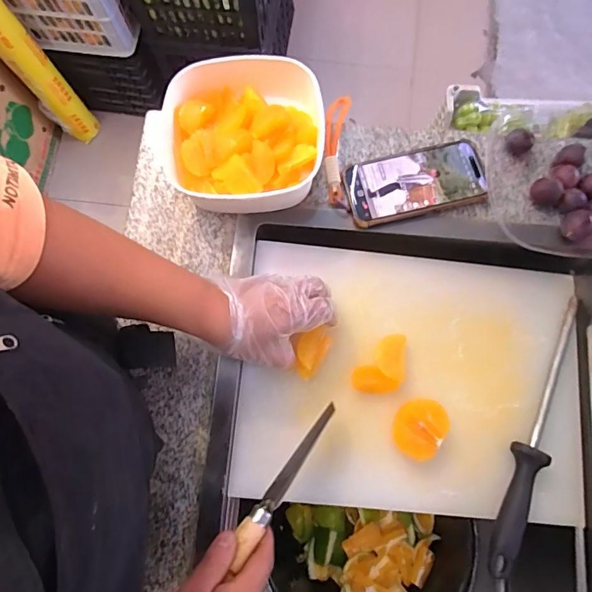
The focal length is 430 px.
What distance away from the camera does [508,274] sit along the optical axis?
499mm

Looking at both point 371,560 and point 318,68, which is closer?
point 371,560

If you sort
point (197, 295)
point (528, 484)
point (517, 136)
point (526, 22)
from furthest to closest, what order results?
point (526, 22) → point (517, 136) → point (528, 484) → point (197, 295)

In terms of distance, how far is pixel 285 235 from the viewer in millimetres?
499

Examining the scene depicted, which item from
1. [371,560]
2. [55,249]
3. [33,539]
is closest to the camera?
[33,539]

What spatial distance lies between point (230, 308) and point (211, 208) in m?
0.170

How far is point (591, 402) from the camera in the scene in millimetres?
449

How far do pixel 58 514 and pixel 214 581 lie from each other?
0.165 metres

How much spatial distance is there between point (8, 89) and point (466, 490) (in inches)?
59.96

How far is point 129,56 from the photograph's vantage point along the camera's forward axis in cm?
128.9

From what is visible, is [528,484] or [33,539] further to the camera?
[528,484]

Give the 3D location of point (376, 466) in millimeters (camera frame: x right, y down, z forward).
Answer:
(83, 176, 447)

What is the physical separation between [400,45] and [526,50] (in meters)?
0.398

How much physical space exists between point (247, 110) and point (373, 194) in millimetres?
165

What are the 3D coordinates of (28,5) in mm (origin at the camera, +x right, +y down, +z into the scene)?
(-700, -761, 1134)

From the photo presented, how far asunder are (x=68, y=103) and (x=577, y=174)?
146.4cm

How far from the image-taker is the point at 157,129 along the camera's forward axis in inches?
20.47

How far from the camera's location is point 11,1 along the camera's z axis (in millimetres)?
1123

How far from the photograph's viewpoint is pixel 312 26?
60.13 inches

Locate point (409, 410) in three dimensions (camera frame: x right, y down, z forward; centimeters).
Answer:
(11.6, 11.7, 44.3)

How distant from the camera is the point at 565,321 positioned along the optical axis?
1.569 feet

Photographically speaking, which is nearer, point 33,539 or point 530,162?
point 33,539

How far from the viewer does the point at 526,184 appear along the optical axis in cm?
47.9
